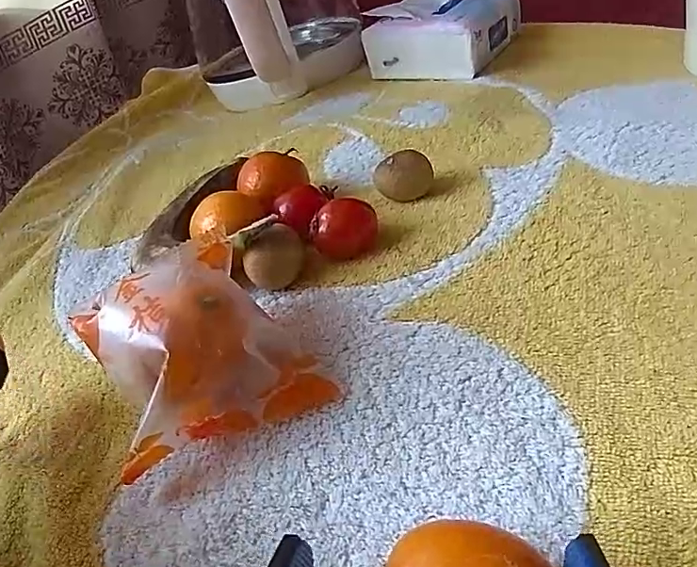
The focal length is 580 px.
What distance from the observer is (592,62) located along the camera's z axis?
1.328 ft

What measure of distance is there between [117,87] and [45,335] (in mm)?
648

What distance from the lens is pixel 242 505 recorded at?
166 mm

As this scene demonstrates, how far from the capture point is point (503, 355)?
0.612ft

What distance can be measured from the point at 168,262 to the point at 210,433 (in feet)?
0.204

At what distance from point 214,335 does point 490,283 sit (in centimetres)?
10.5

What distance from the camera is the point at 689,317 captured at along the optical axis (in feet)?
0.580

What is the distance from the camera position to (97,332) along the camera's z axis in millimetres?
189

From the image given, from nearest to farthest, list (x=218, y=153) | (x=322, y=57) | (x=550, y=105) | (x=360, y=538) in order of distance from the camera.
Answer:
(x=360, y=538), (x=550, y=105), (x=218, y=153), (x=322, y=57)

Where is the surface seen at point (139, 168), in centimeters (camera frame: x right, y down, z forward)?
(-16.3, -9.4, 42.7)

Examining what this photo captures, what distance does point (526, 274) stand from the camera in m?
0.217

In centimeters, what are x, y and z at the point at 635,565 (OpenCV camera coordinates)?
(7.0, 6.7, 11.6)

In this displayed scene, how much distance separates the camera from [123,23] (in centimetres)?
86.1

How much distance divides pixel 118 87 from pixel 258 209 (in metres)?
0.691

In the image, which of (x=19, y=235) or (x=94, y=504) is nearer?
(x=94, y=504)

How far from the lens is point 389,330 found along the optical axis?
21.2cm

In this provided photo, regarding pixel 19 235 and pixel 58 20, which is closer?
pixel 19 235

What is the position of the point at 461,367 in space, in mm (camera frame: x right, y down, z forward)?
(37, 28, 187)

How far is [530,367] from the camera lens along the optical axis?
0.179 m

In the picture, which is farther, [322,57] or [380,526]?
[322,57]

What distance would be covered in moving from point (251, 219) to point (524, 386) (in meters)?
0.146

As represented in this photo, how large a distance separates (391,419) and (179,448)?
0.255 ft

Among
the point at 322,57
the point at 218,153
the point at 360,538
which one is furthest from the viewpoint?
the point at 322,57
